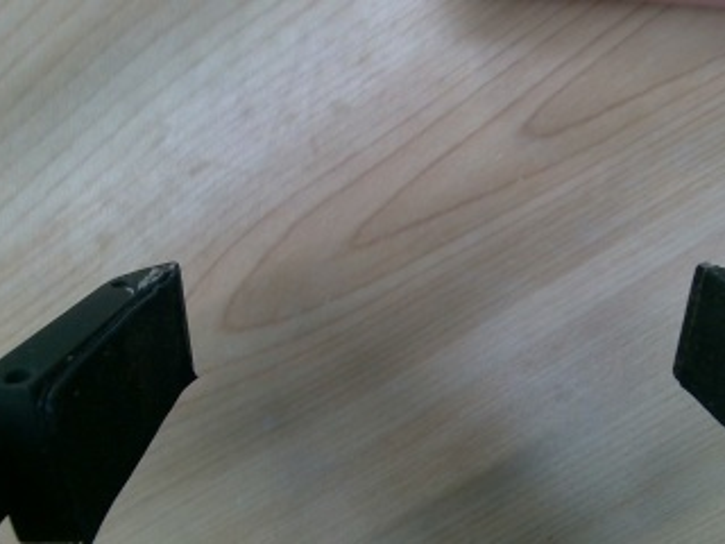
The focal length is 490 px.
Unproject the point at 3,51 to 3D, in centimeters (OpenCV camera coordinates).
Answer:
(-8.6, -5.3, 12.1)

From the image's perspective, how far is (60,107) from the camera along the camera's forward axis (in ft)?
0.401

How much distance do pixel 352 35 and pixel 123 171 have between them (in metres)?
0.065

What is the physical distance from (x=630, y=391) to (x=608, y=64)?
0.083 metres

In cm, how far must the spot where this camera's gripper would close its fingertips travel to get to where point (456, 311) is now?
2.0

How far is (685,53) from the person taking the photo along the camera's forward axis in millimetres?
115

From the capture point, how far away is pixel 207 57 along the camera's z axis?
0.392 ft

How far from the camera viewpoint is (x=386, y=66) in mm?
118

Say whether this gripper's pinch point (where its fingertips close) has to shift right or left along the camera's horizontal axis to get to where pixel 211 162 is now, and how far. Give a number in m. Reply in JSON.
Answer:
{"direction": "left", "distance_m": 0.051}

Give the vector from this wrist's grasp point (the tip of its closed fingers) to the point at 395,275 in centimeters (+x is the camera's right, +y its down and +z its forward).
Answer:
(-0.6, -0.1, 1.4)

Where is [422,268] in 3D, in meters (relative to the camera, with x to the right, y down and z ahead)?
(0.015, -0.001, 0.124)

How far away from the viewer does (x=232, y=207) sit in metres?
0.124

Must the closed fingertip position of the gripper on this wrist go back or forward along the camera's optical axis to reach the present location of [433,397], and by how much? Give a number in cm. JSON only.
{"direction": "forward", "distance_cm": 1.8}

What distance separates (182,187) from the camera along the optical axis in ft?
0.406

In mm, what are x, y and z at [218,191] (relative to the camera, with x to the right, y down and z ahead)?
(-36, -20, 124)

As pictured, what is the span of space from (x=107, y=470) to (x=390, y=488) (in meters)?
0.085

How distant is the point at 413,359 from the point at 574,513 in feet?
0.207

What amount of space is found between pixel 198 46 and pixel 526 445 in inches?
5.17

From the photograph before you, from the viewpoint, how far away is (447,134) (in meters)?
0.120

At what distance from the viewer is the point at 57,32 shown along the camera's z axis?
120 millimetres

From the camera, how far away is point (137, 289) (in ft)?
0.255

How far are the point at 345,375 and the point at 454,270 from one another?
3.9 centimetres
